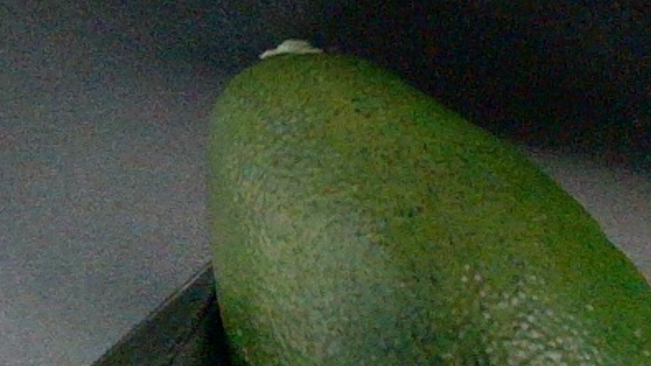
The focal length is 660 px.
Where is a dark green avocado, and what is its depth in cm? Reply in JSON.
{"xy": [440, 297], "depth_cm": 6.6}
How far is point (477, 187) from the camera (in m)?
0.073
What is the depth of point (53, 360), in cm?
11.1
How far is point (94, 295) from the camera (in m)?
0.113
